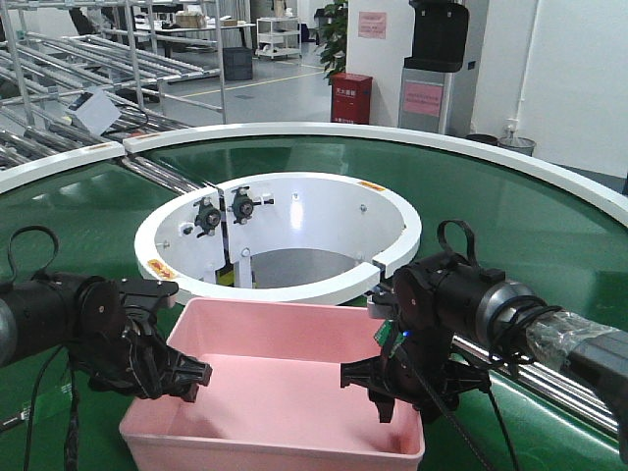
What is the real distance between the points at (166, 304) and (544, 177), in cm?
122.7
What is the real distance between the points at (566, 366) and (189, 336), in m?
0.524
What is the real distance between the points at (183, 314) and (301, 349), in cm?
18.4
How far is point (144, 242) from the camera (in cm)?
100.9
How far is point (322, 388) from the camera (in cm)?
69.6
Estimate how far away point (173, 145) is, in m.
1.709
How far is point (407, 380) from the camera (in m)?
0.510
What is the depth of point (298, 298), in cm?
83.5
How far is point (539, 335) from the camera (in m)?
0.320
